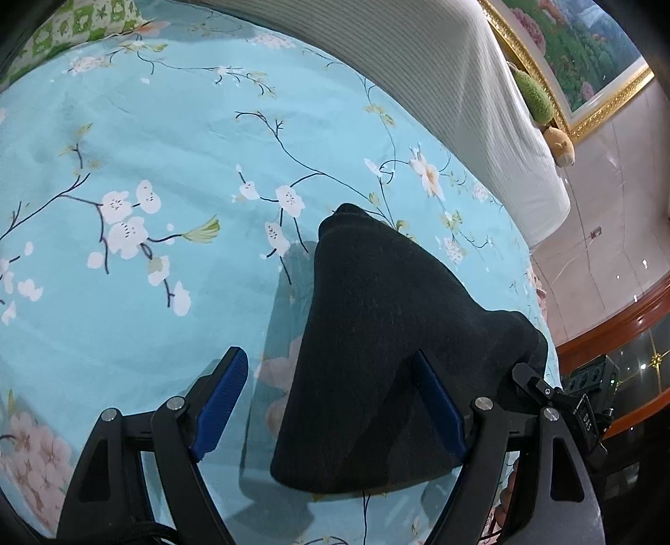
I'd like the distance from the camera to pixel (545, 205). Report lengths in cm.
65.7

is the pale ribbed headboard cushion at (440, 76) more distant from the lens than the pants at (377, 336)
Yes.

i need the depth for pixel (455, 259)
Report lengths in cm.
36.5

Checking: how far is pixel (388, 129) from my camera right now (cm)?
38.2

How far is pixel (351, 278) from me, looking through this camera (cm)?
12.8

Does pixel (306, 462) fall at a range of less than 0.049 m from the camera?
No.

